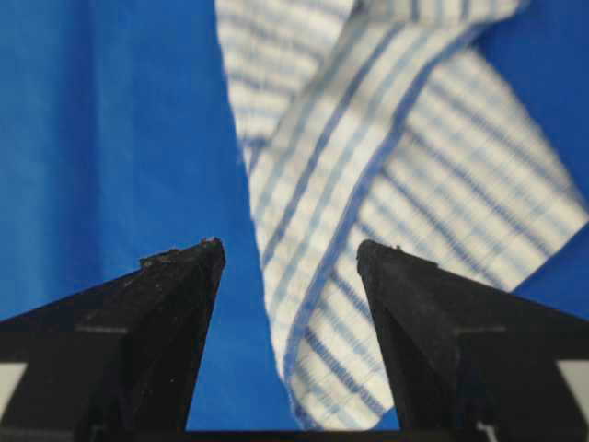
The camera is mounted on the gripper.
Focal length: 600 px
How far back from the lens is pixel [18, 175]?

29.6 centimeters

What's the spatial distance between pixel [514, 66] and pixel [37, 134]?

24.7 centimeters

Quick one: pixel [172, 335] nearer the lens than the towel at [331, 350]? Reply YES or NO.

YES

